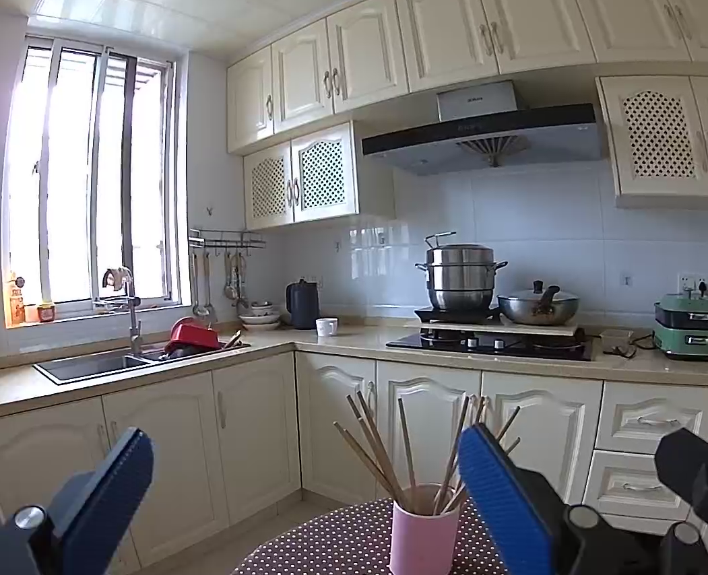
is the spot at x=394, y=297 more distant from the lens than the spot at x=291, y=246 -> no
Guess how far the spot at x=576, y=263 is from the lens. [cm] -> 158 cm
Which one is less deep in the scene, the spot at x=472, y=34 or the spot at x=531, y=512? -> the spot at x=531, y=512
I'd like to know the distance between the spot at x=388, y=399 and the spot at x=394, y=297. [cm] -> 74 cm
